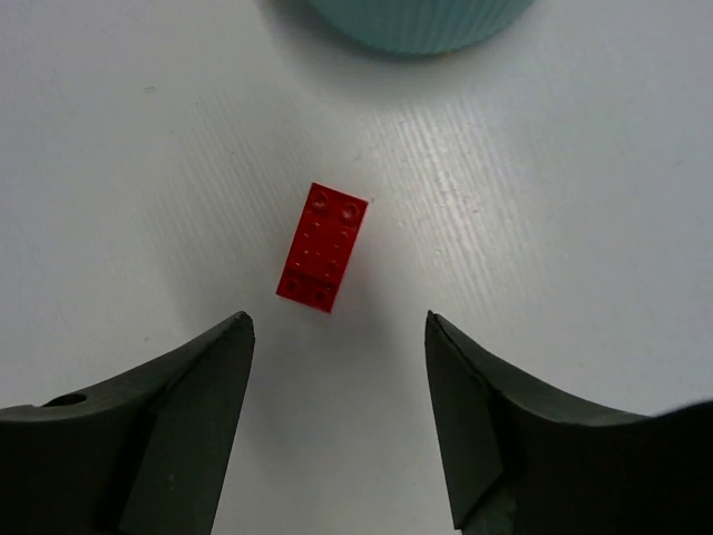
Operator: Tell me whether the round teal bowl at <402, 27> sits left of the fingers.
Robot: nope
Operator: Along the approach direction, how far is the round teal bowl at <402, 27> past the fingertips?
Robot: The forward distance from the fingertips along the approach axis to the round teal bowl at <402, 27> is 107 mm.
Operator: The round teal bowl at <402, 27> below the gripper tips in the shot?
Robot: Nope.
